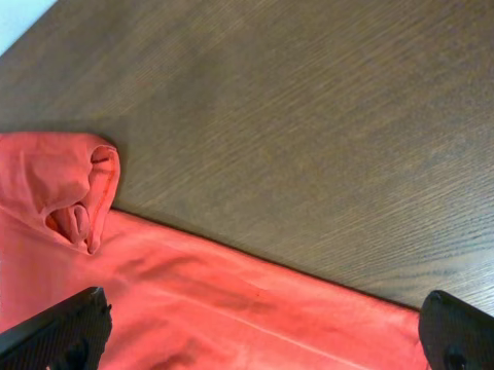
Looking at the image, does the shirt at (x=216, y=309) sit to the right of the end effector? No.
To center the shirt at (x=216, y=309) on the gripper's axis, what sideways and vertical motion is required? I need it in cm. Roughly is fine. left by 5 and down by 19
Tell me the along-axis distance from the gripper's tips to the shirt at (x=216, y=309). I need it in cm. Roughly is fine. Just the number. 18
